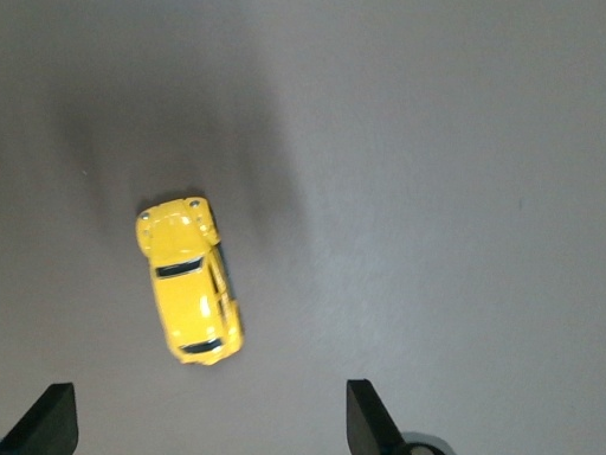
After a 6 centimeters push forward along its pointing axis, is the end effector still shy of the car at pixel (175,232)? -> yes
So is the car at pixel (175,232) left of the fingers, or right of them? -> left
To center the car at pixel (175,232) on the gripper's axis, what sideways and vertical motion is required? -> 2.7 centimeters left, 4.1 centimeters up
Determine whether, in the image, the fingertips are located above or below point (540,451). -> above
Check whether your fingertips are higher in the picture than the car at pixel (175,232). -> no
